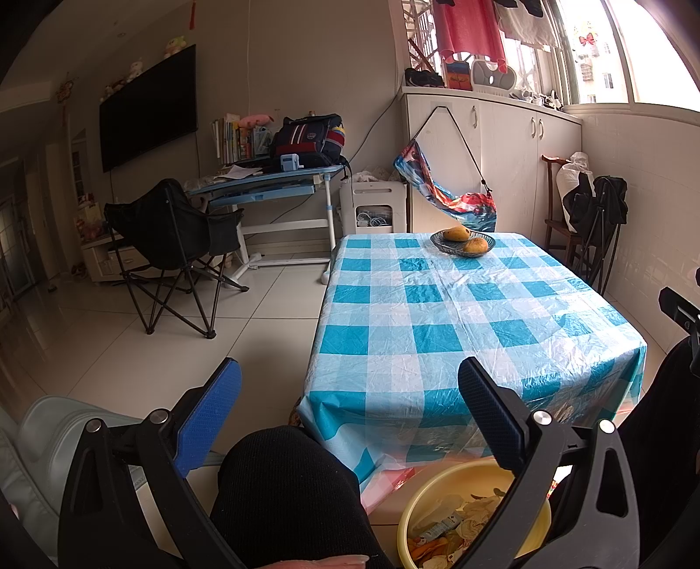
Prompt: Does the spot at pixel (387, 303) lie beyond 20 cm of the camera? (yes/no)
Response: yes

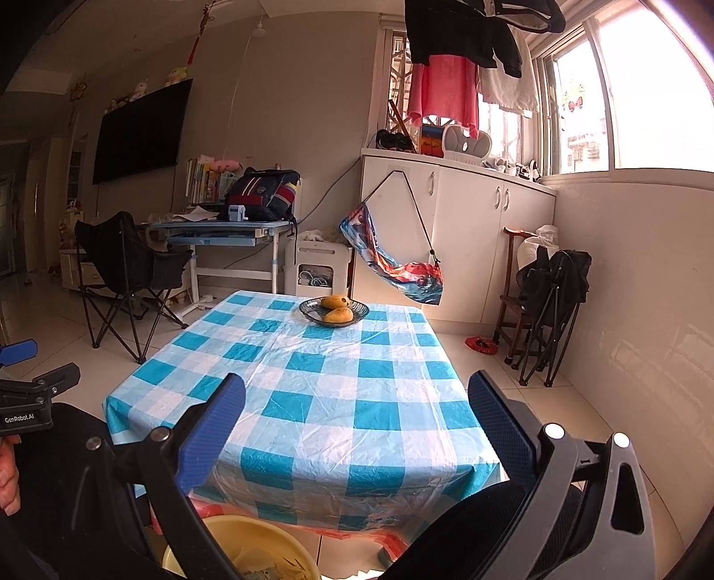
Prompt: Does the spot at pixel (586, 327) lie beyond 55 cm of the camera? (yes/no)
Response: yes

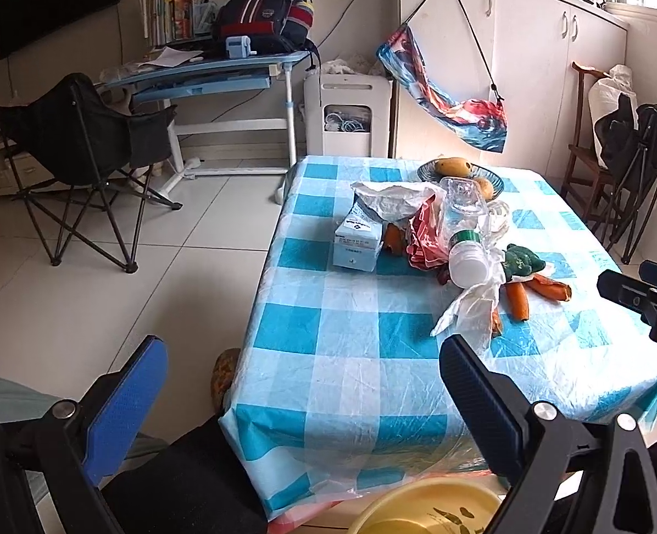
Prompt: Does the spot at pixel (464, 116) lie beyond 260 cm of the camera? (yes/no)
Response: no

